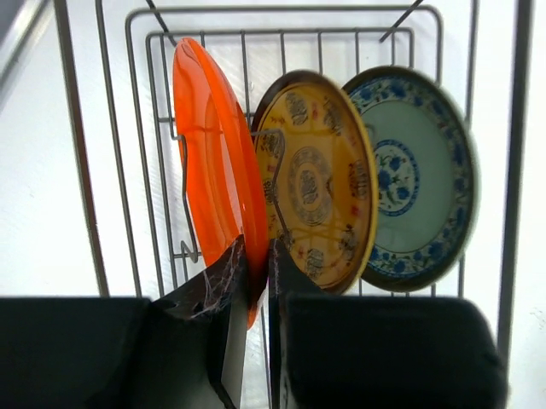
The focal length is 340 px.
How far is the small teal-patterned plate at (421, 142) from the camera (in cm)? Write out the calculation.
True size ≈ 12.4 cm
Edges: (404, 68), (426, 285)
Size in the image = sqrt((426 - 404)^2 + (285 - 68)^2) = 218 px
Depth = focal length * true size / size in the image = 340 * 12.4 / 218 = 19.3 cm
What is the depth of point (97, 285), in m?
0.29
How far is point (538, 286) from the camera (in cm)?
35.1
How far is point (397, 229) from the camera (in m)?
0.22
